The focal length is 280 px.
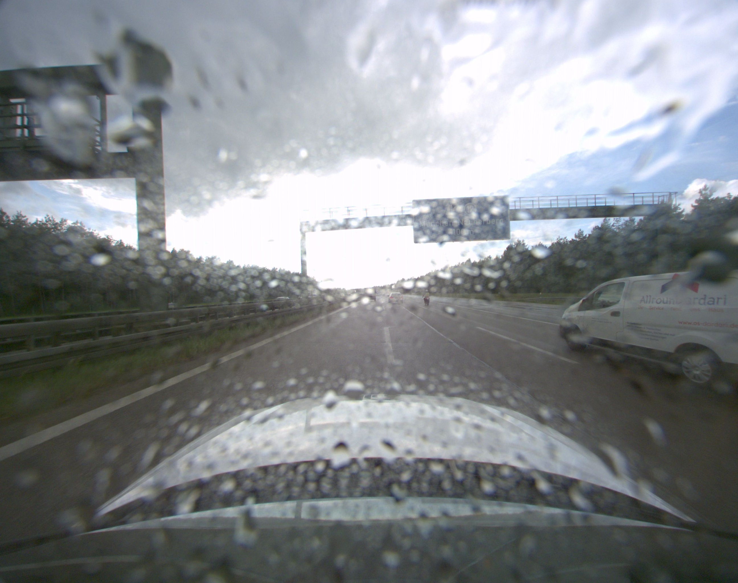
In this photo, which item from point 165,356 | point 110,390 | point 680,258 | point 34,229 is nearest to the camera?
point 110,390

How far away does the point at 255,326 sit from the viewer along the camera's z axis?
441 inches

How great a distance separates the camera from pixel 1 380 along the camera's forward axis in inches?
147

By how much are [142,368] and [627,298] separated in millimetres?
9616

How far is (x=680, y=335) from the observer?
14.6 feet

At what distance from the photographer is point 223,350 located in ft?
25.0

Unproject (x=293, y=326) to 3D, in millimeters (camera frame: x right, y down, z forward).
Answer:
(-3995, 1778, 13666)

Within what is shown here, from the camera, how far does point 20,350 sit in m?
3.87

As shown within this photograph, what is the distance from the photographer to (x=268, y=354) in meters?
7.26

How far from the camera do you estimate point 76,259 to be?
4338cm

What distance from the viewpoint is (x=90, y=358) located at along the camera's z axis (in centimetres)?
475

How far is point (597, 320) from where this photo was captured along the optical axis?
20.4 feet

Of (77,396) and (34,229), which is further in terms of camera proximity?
(34,229)

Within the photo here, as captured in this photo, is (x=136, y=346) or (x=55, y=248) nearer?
(x=136, y=346)

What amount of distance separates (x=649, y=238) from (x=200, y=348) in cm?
4617

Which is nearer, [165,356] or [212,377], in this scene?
[212,377]

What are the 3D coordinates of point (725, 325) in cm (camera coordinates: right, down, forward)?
(494, 49, 389)

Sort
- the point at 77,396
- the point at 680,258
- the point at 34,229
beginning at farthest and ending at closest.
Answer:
the point at 34,229
the point at 680,258
the point at 77,396

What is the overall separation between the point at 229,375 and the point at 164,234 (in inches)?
224

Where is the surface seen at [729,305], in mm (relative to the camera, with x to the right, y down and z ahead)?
(4973, 210, 3862)

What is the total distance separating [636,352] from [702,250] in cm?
2903

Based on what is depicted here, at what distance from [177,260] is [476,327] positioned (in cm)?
7923

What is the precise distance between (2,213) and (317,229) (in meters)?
46.3
